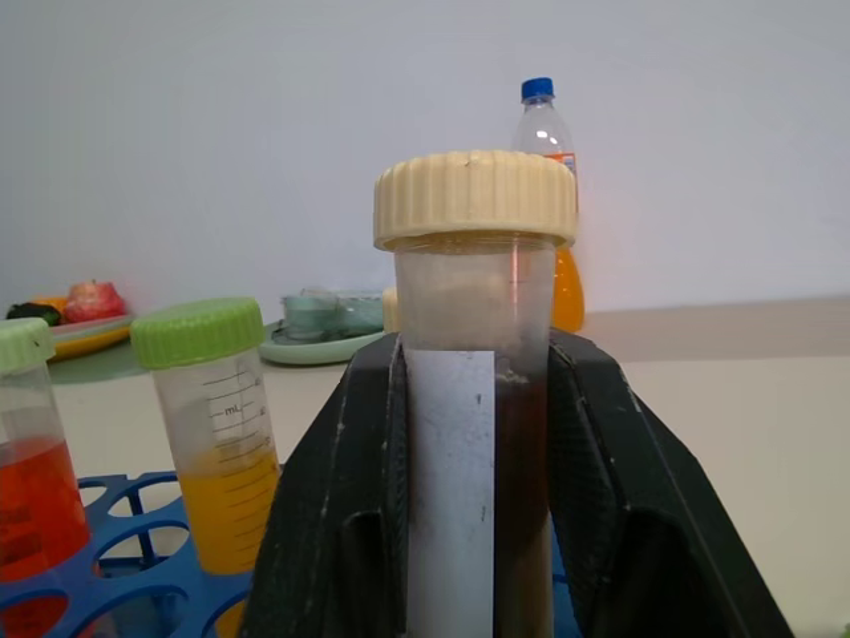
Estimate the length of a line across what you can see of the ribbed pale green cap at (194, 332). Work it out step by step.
Physical span ≈ 3.3 cm
Opposite edges: (132, 345), (260, 320)
Span in the image = √((260 − 132)² + (345 − 320)²) = 130 px
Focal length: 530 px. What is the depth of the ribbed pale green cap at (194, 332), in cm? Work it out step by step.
Depth = focal length × physical span ÷ span in the image = 530 × 3.3 ÷ 130 = 13.5 cm
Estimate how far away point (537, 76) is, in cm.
54.9
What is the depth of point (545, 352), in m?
0.082
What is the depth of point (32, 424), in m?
0.153
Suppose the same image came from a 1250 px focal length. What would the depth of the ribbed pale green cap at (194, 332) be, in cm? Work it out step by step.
Depth = focal length × physical span ÷ span in the image = 1250 × 3.3 ÷ 130 = 31.7 cm
